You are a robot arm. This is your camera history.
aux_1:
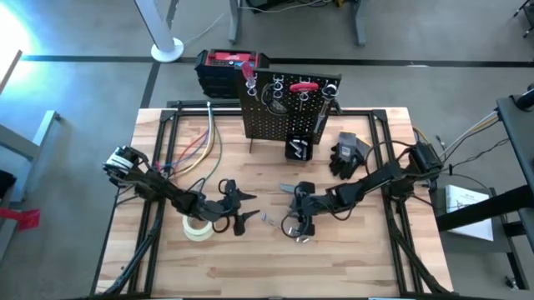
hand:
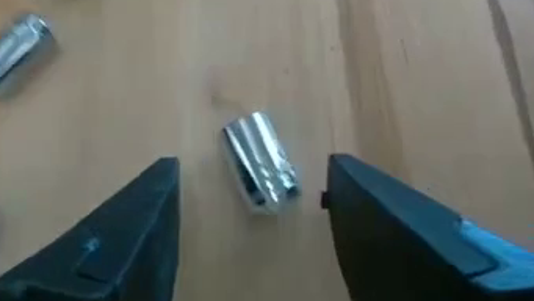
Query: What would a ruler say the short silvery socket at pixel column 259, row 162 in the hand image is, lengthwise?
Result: 0.9 inches.
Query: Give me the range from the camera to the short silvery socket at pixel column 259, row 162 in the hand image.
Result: 4.7 inches.
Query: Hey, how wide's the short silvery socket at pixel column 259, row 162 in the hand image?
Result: 0.5 inches.
